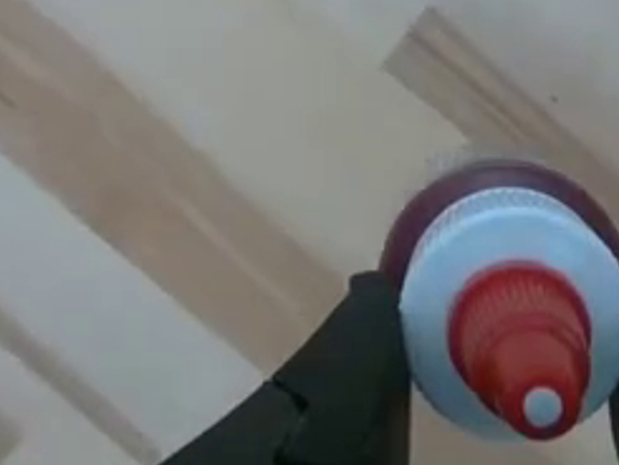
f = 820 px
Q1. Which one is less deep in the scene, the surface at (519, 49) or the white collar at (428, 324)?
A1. The white collar at (428, 324).

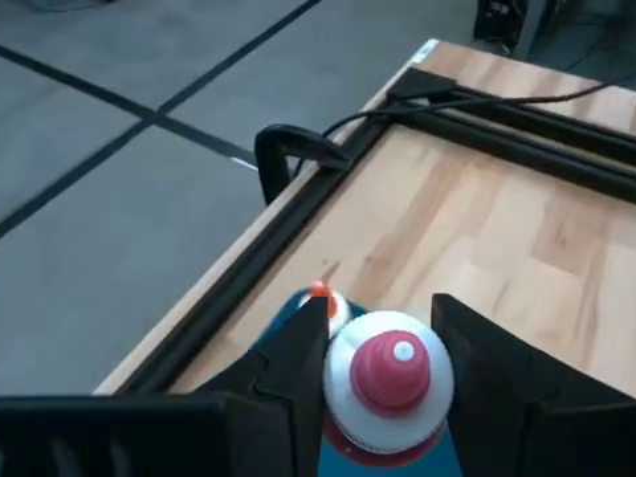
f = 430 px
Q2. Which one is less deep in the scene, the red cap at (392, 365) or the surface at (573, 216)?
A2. The red cap at (392, 365).

